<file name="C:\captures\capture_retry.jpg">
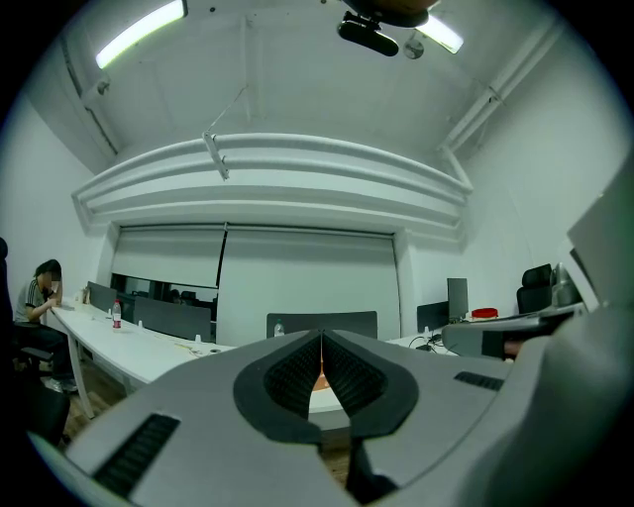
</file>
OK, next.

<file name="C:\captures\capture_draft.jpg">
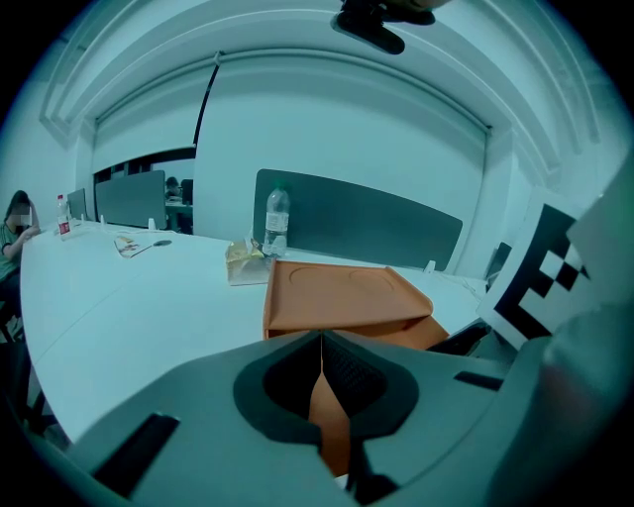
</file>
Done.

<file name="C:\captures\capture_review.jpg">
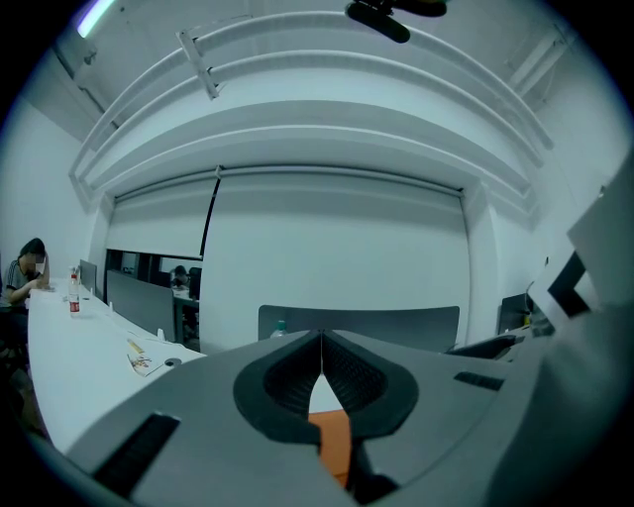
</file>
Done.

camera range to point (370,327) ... 0.49 metres.
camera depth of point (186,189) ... 0.89 metres.
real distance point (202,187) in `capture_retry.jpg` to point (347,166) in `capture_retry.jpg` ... 1.32 metres.
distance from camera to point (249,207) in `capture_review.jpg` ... 0.85 metres.
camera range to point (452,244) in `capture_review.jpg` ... 0.81 metres.
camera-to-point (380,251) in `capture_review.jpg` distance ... 0.80 metres.
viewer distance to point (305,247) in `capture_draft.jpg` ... 0.52 metres.
